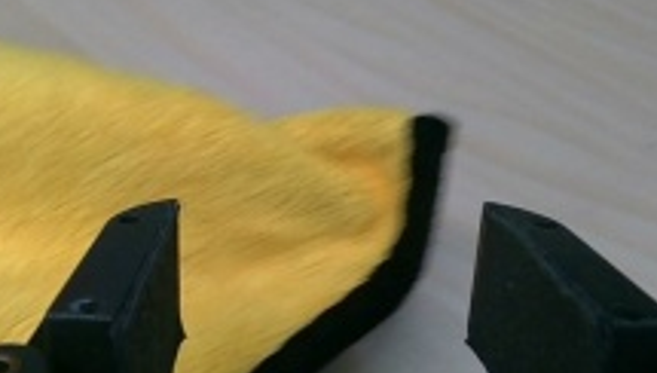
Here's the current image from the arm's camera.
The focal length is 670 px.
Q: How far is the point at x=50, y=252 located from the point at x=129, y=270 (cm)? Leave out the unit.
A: 9.7
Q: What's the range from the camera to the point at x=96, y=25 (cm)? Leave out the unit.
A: 24.7
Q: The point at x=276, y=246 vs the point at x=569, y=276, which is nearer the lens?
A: point at x=569, y=276
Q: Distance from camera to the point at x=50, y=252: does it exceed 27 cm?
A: No
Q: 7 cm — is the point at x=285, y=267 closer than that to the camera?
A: No
